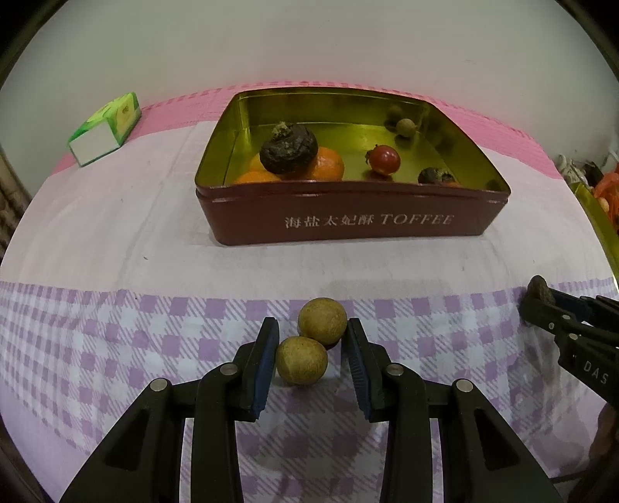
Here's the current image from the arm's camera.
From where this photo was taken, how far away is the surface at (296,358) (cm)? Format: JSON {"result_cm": 9.7}
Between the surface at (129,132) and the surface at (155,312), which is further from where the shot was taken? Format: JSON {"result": "surface at (129,132)"}
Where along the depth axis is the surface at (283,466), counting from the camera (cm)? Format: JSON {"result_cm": 9.0}
